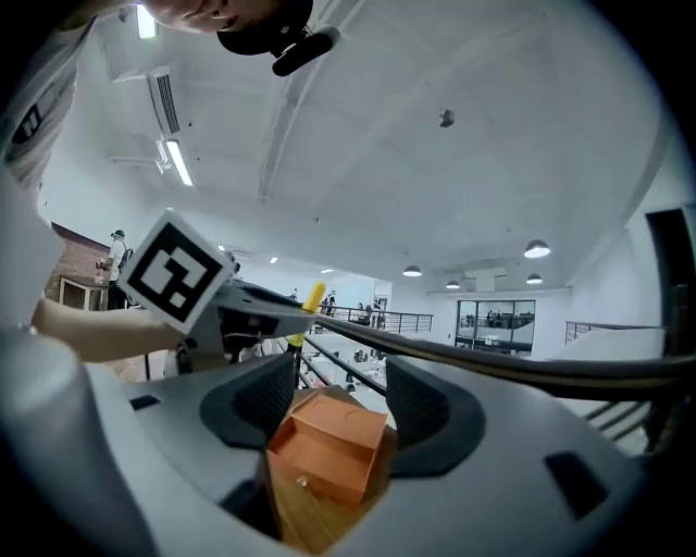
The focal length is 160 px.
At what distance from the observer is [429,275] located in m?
6.05

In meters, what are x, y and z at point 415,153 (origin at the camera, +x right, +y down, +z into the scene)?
(1.078, -1.827, 1.953)

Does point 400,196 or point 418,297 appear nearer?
point 400,196

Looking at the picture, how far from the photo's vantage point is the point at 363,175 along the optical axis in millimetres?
2568

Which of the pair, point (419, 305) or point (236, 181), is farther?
point (419, 305)

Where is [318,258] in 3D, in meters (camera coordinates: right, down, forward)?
(-0.666, -0.527, 4.360)

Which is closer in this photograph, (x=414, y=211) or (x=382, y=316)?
(x=414, y=211)

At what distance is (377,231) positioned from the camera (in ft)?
14.44

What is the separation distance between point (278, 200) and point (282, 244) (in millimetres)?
1047

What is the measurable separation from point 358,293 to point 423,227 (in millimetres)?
3100

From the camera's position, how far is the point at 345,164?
2.35 m

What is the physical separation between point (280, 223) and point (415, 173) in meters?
3.14

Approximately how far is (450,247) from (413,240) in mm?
1232

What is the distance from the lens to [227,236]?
3347 mm

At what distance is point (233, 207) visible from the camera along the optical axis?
322.3cm

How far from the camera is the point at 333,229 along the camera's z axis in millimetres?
4286

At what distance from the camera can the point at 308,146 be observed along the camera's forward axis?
6.634ft
